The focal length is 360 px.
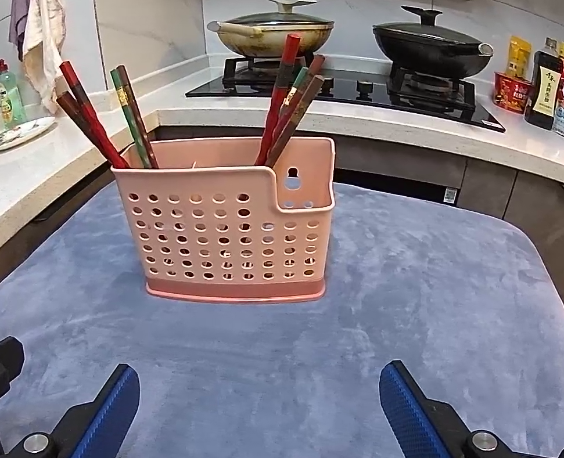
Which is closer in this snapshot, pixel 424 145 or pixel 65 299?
pixel 65 299

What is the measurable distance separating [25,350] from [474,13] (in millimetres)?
1395

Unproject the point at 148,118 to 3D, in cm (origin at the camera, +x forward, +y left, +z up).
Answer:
(73.9, 28.9, 25.3)

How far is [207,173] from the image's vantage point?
0.882 ft

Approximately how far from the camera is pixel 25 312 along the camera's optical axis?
32.2 cm

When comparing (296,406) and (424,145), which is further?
(424,145)

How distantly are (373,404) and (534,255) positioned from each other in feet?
1.157

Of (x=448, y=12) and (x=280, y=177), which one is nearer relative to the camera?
(x=280, y=177)

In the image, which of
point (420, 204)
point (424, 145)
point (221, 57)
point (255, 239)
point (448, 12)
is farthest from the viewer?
point (221, 57)

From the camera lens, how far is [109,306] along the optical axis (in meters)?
0.337

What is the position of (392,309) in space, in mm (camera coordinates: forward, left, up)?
(342, -112, -78)

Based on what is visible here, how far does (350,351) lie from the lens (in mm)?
301

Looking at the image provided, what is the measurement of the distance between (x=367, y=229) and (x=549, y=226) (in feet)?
1.819

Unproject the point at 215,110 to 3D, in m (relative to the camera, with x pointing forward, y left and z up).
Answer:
(0.732, 0.138, 0.255)

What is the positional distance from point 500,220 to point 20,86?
1206 millimetres

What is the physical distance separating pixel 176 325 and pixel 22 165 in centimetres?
50.0

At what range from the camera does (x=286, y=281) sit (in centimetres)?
34.0

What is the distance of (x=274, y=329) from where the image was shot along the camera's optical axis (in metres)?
0.321

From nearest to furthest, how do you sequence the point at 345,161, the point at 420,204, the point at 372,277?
the point at 372,277
the point at 420,204
the point at 345,161

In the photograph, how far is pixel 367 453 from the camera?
222 mm

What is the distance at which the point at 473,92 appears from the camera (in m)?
0.771

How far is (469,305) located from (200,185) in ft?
0.973

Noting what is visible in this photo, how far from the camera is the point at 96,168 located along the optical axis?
59.4 cm
